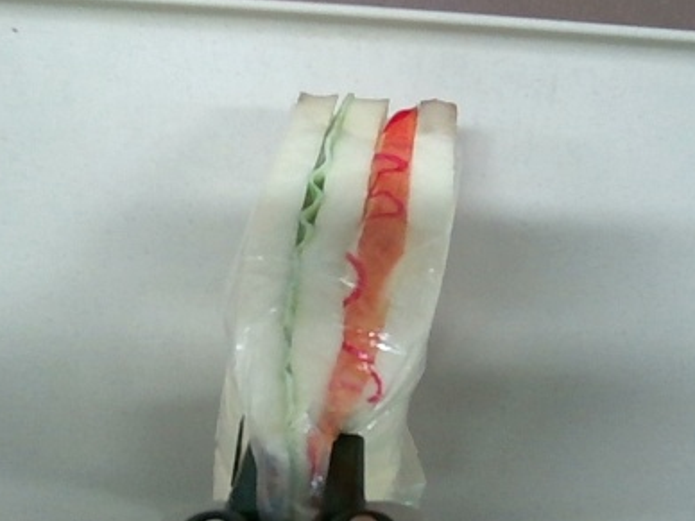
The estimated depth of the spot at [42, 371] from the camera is 0.253 metres.
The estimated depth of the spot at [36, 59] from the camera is 0.228 metres.
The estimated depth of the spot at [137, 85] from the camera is 0.230 metres.
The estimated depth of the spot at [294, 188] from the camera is 0.193 metres.
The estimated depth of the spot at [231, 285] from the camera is 0.181 metres.
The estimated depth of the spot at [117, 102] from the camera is 0.231 metres.
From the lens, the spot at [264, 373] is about 0.165 metres away.
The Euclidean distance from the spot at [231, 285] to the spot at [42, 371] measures 0.114 metres.
